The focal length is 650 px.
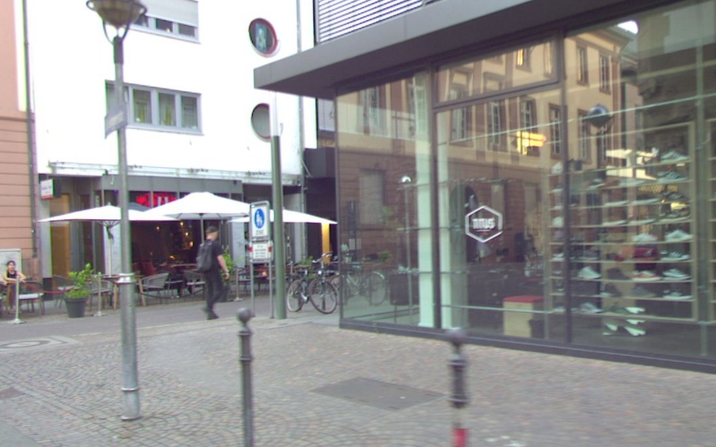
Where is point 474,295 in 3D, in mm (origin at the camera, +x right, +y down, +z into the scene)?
(1760, 1053, 9650)

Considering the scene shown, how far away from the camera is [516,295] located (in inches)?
358

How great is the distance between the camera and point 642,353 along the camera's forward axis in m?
6.54

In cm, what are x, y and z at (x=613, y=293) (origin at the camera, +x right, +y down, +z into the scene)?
(282, 75, 693)

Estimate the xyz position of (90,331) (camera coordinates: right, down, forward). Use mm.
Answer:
(-4812, 1927, 12405)

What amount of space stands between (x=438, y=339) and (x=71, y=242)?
1466 cm

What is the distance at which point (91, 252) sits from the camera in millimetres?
19529

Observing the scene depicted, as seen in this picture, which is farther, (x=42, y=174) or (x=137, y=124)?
(x=137, y=124)

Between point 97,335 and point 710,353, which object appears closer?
point 710,353

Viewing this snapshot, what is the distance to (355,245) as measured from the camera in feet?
82.9

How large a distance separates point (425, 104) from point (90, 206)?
13236 millimetres

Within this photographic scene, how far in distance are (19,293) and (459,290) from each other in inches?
444

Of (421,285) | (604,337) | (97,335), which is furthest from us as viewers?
(97,335)

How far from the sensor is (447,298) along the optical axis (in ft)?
30.1

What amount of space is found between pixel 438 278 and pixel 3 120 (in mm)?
13925

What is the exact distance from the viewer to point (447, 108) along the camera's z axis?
28.3ft

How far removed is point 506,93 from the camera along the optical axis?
7.82 metres

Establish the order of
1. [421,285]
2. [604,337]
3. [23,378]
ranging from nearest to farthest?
[604,337]
[23,378]
[421,285]

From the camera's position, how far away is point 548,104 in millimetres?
11427

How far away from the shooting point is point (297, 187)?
23.6m

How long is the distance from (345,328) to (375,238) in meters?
16.0

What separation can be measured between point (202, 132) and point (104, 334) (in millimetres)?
10874

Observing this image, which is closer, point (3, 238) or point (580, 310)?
point (580, 310)
